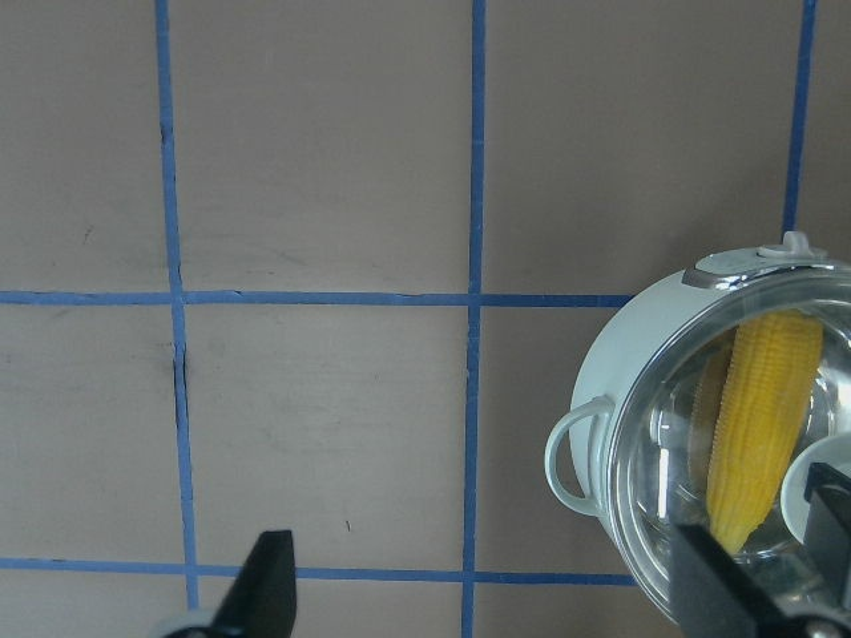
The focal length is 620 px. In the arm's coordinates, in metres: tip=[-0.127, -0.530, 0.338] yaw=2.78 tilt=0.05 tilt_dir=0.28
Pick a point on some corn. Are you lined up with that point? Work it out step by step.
Corn: at (775, 359)
Where the gripper would land: (462, 334)
Offset right in the picture ~ 0.200 m
Offset up in the picture ~ -0.002 m
Picture right, in the arm's axes = (cos(yaw), sin(yaw)) = (cos(2.78), sin(2.78)) = (-0.935, 0.354)
Picture up, in the arm's axes = (-sin(yaw), cos(yaw)) = (-0.354, -0.935)
Move = offset right * picture right + offset up * picture up = 0.200 * (-0.935, 0.354) + (-0.002) * (-0.354, -0.935) = (-0.186, 0.073) m
Target = tip + move = (-0.127, -0.530) + (-0.186, 0.073) = (-0.313, -0.457) m
Distance to move = sqrt((-0.186)**2 + 0.073**2) = 0.200 m
Lined up (within 0.02 m)? 0.200 >= 0.02, so no
